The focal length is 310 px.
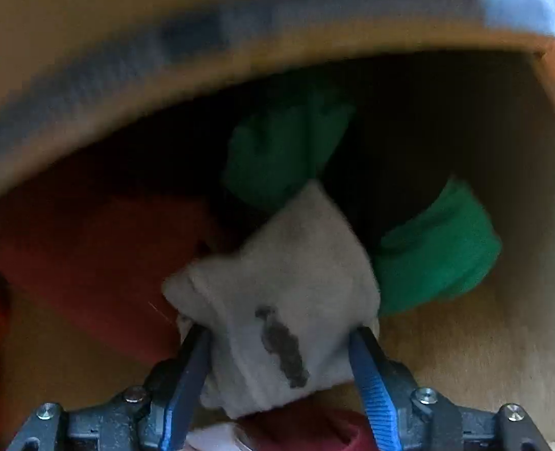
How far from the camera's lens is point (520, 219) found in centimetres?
10.4

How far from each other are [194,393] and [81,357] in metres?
0.087

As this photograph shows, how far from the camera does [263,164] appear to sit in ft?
0.355

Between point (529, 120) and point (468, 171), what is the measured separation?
42 millimetres

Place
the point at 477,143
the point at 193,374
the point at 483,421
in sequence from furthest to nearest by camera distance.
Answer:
the point at 477,143 > the point at 193,374 > the point at 483,421

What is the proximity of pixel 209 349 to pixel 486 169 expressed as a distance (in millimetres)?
137

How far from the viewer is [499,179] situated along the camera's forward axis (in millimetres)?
110

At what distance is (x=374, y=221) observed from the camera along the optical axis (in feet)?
0.365

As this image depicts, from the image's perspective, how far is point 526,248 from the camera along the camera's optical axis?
4.06 inches

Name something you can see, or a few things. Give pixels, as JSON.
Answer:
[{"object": "open wooden drawer", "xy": [546, 309]}]

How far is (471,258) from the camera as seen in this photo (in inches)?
3.70

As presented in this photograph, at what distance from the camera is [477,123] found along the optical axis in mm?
112

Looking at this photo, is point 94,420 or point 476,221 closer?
point 94,420

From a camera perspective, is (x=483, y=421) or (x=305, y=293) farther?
(x=305, y=293)

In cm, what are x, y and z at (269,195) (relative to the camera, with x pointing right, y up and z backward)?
(-0.3, 1.0, -10.9)

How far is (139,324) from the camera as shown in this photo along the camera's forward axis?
0.103 m

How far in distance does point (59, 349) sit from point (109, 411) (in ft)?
0.347

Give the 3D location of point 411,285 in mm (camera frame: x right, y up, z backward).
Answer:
(47, -20, -100)
